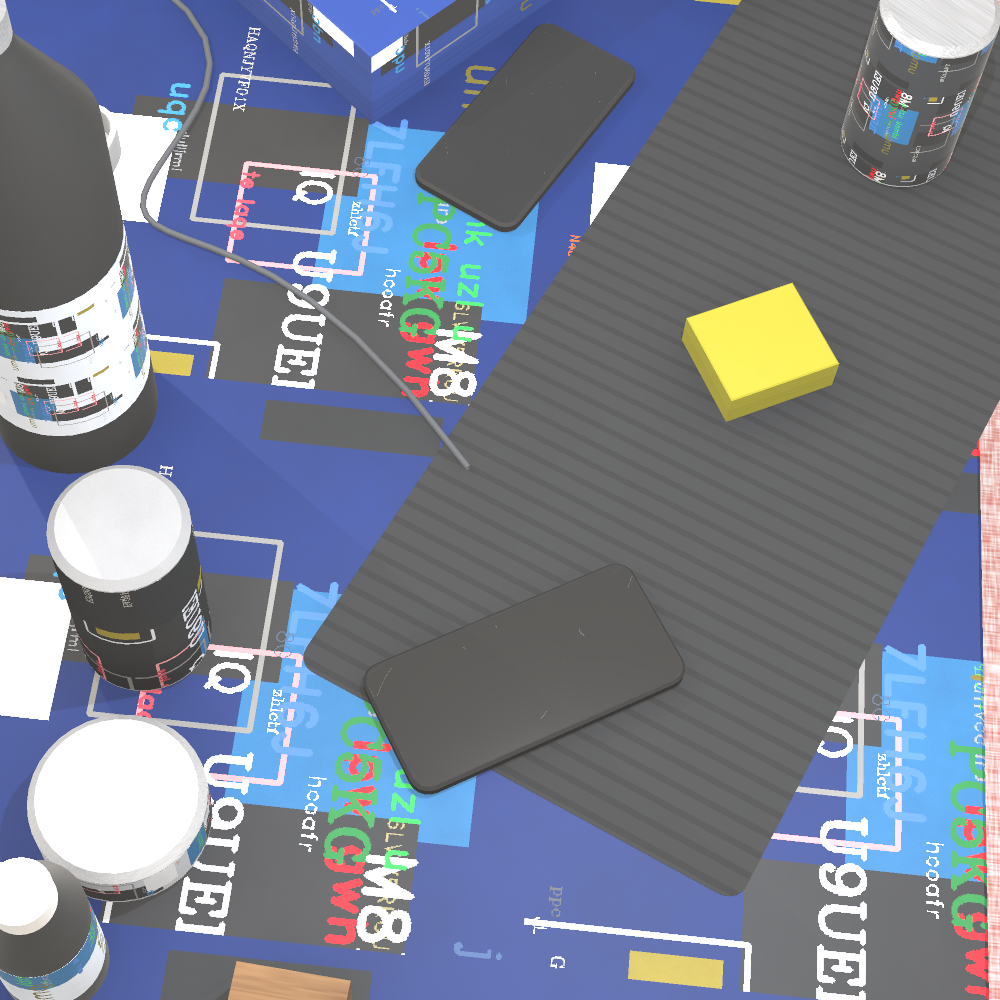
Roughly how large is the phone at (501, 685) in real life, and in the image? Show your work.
Physical size ≈ 15.3 cm
Endpoints: (387, 736), (657, 616)
Size in the image = sqrt((657 - 387)^2 + (736 - 616)^2) = 295 px
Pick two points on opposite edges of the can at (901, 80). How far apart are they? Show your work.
Physical size ≈ 6.5 cm
Endpoints: (859, 68), (971, 101)
Size in the image = sqrt((971 - 859)^2 + (101 - 68)^2) = 117 px
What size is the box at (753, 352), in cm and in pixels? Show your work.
Physical size ≈ 7.0 cm
Endpoints: (699, 372), (819, 330)
Size in the image = sqrt((819 - 699)^2 + (372 - 330)^2) = 127 px
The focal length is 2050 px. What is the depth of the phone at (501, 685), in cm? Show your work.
Distance = focal length * physical size / size in the image = 2050 * 15.3 / 295 = 106.3 cm
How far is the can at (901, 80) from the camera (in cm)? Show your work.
Distance = focal length * physical size / size in the image = 2050 * 6.5 / 117 = 113.9 cm
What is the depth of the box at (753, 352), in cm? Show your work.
Distance = focal length * physical size / size in the image = 2050 * 7.0 / 127 = 113.0 cm
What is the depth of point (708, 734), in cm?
103.4
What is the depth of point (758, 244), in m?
1.179
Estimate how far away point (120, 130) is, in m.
1.200
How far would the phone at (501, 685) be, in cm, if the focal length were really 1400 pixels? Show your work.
Distance = focal length * physical size / size in the image = 1400 * 15.3 / 295 = 72.6 cm
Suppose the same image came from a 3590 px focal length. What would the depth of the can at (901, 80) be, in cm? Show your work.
Distance = focal length * physical size / size in the image = 3590 * 6.5 / 117 = 199.4 cm
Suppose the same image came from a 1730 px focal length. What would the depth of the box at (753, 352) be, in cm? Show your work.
Distance = focal length * physical size / size in the image = 1730 * 7.0 / 127 = 95.4 cm
